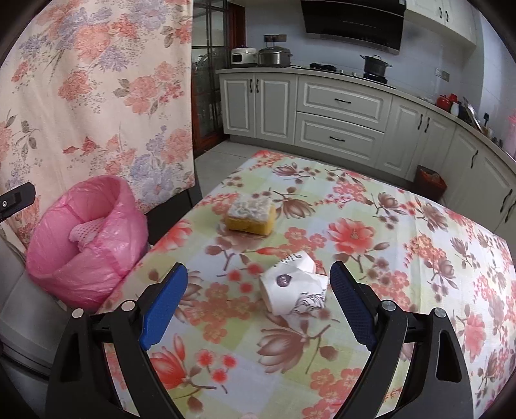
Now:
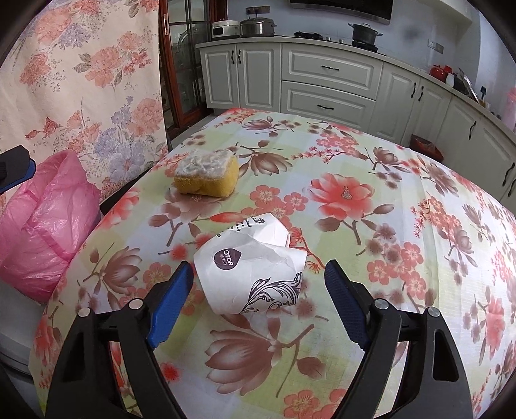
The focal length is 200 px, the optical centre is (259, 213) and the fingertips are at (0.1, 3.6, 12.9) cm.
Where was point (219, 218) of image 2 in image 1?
[263, 251]
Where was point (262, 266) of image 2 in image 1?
[303, 285]
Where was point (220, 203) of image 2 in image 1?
[262, 240]
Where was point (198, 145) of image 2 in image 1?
[237, 187]
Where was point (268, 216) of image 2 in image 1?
[303, 253]
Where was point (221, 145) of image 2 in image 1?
[257, 189]
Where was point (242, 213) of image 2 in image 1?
[280, 248]
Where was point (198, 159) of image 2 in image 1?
[246, 204]
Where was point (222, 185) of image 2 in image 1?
[265, 227]
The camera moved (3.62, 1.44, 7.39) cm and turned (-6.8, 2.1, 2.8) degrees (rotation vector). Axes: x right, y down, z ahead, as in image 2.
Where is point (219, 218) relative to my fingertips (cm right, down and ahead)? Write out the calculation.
In image 1: (263, 251)
Lens distortion: small
Without the rotation = (263, 251) rotated by (6.8, -2.1, -2.8) degrees = (257, 227)
Parallax in x = 257 - 219 = 38 px
Pixels from centre = 257 - 259 = -2 px
Depth = (focal length * move right - pixels from centre * move ahead) / parallax = (200 * 3.62 - (-2) * 7.39) / 38 = (724 - (-14.78)) / 38 = 738.78 / 38 = 19.4 cm
Right of the camera = (x - centre x) * depth / focal length = (219 - 259) * 19.4 / 200 = -3.9 cm
Down from the camera = (y - centre y) * depth / focal length = (218 - 213) * 19.4 / 200 = 0.5 cm
Offset = (right, down, depth) - fingertips = (-3.9, 0.5, 19.4) - (0.1, 3.6, 12.9) = (-4.0, -3.1, 6.5) cm
Is that point where the fingertips would close? no
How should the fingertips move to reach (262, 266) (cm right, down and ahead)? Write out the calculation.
In image 1: (303, 285)
Lens distortion: too large to triangulate
Depth ≈ 10.9 cm
Right of the camera = (x - centre x) * depth / focal length = (262 - 259) * 10.9 / 200 = 0.2 cm
Down from the camera = (y - centre y) * depth / focal length = (266 - 213) * 10.9 / 200 = 2.9 cm
Offset = (right, down, depth) - fingertips = (0.2, 2.9, 10.9) - (0.1, 3.6, 12.9) = (0.1, -0.7, -2.0) cm
Is that point where the fingertips would close? maybe
